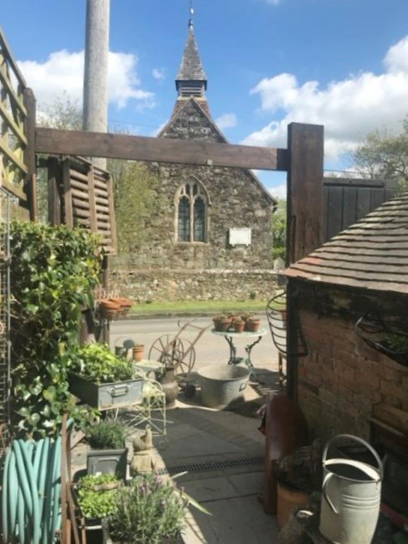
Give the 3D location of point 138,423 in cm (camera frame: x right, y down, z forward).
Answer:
(-79, 183, 560)

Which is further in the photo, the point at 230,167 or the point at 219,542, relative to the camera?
the point at 230,167

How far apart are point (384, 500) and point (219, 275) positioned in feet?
63.1

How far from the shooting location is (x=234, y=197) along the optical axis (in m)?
22.5

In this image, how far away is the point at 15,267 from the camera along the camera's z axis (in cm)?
362

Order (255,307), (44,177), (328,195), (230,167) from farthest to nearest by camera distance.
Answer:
(255,307) → (44,177) → (328,195) → (230,167)

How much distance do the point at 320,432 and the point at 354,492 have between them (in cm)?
200

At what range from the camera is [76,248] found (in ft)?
12.5

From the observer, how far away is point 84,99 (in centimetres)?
531

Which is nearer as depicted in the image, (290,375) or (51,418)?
(51,418)

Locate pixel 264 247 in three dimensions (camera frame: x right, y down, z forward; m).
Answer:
(3.00, -1.19, 22.88)

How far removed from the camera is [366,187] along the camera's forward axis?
6684mm

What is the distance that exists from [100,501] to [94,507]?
0.18 feet

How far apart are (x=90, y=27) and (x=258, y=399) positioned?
6075 millimetres

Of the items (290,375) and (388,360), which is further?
(290,375)

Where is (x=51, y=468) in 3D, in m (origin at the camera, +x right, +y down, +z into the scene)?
(-0.99, 1.28, 3.01)

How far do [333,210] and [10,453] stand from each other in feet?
15.7

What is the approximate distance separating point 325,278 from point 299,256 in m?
0.76

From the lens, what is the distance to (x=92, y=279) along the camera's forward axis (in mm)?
3996

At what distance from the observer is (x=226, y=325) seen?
28.3 ft

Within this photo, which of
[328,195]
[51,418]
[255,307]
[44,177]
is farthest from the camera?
[255,307]

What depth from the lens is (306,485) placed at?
3982 mm

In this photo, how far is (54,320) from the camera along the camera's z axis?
12.1 feet
